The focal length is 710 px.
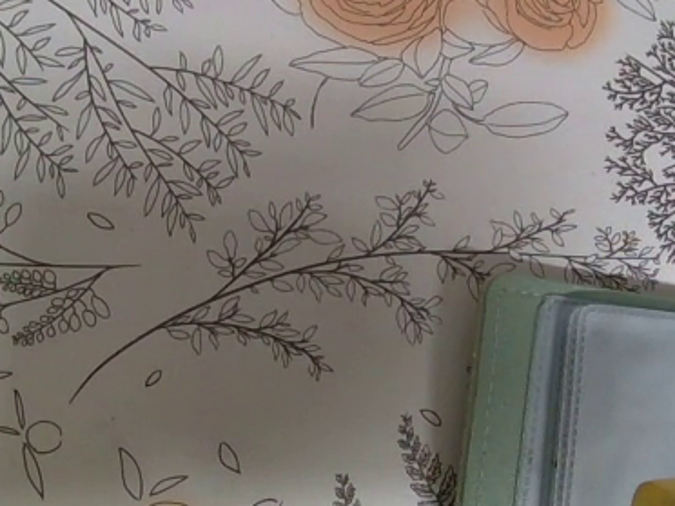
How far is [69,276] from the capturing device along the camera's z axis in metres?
0.14

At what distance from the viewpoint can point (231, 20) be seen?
0.15 metres

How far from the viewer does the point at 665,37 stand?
171 millimetres

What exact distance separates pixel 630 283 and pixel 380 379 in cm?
6.2

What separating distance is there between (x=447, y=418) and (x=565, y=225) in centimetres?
5.1

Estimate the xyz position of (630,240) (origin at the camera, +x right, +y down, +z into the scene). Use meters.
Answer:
(0.067, -0.003, 0.163)

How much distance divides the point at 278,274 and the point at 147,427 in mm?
40

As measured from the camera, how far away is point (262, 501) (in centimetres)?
14.2

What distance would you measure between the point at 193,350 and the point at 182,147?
43 mm

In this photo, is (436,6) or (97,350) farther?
(436,6)

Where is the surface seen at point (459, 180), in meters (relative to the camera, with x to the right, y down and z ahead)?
(0.027, -0.016, 0.158)

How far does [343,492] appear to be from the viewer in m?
0.14

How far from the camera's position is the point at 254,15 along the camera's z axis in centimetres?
15.5

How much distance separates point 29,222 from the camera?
0.14 metres

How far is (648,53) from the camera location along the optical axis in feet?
0.56

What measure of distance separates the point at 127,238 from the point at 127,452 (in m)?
0.04

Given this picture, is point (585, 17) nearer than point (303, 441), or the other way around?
point (303, 441)

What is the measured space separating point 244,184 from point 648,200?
3.67 inches

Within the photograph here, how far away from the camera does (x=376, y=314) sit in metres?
0.15

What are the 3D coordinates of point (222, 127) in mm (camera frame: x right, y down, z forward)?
(-25, -27, 150)
